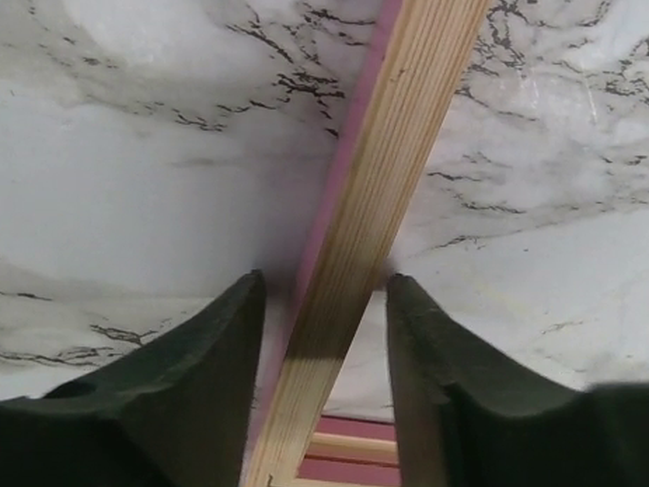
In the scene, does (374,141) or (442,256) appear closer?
(374,141)

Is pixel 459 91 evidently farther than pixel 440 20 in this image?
Yes

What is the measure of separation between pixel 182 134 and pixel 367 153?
44 mm

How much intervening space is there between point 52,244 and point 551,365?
155mm

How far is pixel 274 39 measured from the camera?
0.116 meters

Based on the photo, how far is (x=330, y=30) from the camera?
11.5cm

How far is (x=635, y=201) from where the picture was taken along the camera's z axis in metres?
0.144

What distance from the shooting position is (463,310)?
6.44 inches

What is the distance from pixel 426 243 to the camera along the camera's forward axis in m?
0.149

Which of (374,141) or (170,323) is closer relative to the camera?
(374,141)

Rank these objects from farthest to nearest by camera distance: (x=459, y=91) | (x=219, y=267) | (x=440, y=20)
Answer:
(x=219, y=267) > (x=459, y=91) > (x=440, y=20)

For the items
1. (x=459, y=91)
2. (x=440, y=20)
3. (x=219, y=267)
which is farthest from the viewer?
(x=219, y=267)

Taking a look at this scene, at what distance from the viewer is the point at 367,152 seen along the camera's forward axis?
117 millimetres

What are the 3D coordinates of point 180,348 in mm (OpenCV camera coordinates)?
(-24, 18, 95)

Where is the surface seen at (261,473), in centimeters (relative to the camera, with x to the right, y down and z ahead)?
(-2.0, 7.2, 17.7)

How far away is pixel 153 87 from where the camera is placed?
12.0cm

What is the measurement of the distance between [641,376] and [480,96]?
12.6 cm

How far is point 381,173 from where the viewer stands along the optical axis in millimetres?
120

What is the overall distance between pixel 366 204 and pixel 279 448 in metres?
0.088

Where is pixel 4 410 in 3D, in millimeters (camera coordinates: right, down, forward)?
(-23, 12, 42)

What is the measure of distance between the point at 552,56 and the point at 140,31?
9.0 centimetres

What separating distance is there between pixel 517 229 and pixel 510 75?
0.144 feet

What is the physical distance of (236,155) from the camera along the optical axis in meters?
0.131
